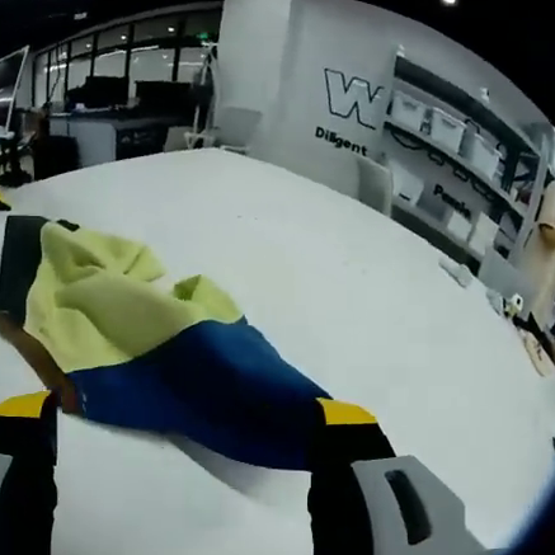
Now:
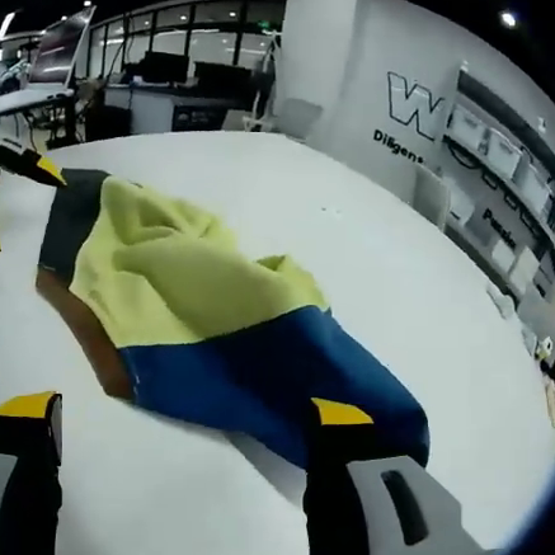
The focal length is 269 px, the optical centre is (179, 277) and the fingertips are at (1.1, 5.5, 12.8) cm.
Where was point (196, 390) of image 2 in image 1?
[132, 401]
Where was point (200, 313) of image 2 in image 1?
[125, 337]
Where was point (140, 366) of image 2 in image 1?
[85, 386]
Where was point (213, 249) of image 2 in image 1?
[130, 281]
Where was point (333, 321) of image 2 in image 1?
[242, 329]
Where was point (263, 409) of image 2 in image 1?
[191, 413]
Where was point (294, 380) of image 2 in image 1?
[205, 384]
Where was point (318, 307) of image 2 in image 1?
[216, 321]
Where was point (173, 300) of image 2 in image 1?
[105, 328]
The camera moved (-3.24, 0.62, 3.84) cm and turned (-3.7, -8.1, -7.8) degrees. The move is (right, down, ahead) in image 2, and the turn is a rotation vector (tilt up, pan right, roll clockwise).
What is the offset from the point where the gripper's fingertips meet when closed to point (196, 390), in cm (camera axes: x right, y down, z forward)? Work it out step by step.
In image 1: (132, 401)
Lens distortion: too large to triangulate
Estimated depth: about 16.1 cm
Right of the camera: about 1.1 cm
Down from the camera: about 7.2 cm
From the fingertips = (right, down, depth) - fingertips = (1.1, 7.2, 16.1) - (1.1, 5.5, 12.8) = (0.0, 1.7, 3.3) cm
Between the fingers? no
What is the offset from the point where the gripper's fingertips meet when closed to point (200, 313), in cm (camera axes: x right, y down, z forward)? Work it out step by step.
In image 1: (125, 337)
Lens distortion: small
Without the rotation = (125, 337) rotated by (3.7, 8.1, 7.8) degrees = (158, 313)
Shift in x = 158 - 200 = -42 px
Pixels from centre = 158 - 179 = -21 px
Depth = (focal length * move right - pixels from centre * move ahead) / shift = (269 * (-3.24) - (-21) * 3.84) / (-42) = (-871.56 - (-80.64)) / (-42) = -790.92 / (-42) = 18.8 cm
Right of the camera = (x - centre x) * depth / focal length = (200 - 179) * 18.8 / 269 = 1.5 cm
Down from the camera = (y - centre y) * depth / focal length = (313 - 277) * 18.8 / 269 = 2.5 cm
From the fingertips = (right, down, depth) - fingertips = (1.5, 2.5, 18.8) - (1.1, 5.5, 12.8) = (0.4, -3.0, 6.0) cm
Between the fingers? no
